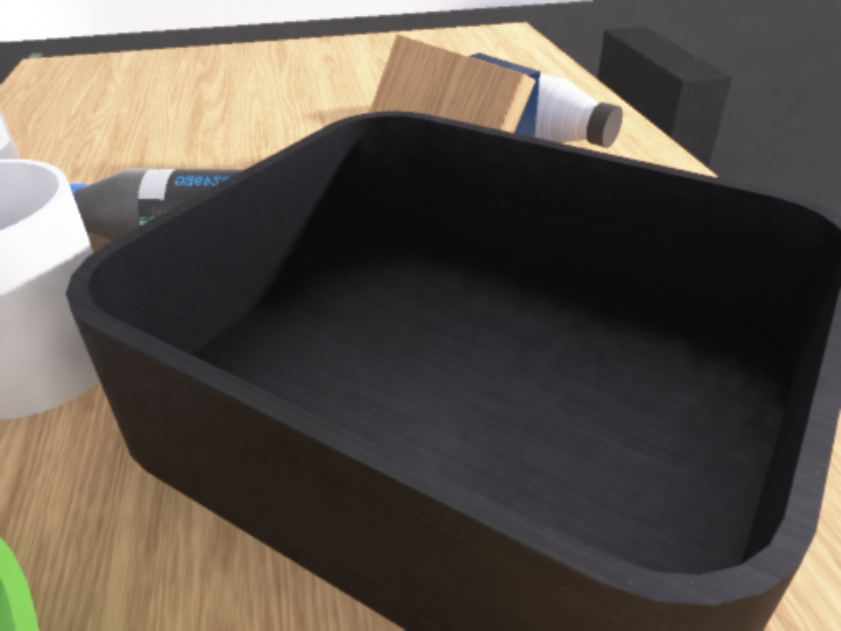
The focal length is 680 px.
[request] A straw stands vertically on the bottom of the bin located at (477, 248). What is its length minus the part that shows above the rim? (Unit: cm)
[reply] roughly 6.8 centimeters
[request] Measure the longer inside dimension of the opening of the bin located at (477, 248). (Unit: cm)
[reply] roughly 24.1 centimeters
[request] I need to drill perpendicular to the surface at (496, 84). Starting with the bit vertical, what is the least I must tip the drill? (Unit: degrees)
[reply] roughly 60°
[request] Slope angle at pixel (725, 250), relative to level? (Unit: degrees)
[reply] roughly 90°
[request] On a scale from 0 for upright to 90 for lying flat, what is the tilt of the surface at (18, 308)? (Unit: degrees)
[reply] roughly 0°
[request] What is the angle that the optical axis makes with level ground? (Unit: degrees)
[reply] roughly 37°
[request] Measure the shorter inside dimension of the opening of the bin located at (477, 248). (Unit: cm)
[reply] roughly 20.3 centimeters
